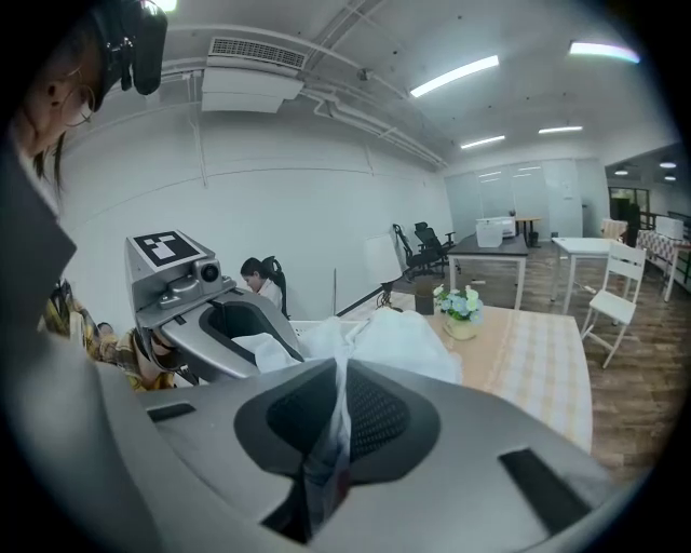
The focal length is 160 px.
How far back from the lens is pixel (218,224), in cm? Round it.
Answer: 131cm
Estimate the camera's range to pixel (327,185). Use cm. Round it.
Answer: 205cm
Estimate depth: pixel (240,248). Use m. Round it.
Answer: 1.46m
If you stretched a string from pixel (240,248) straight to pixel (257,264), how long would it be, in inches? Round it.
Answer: 20in
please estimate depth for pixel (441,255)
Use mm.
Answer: 2828mm
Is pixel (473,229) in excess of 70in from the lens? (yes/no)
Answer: yes
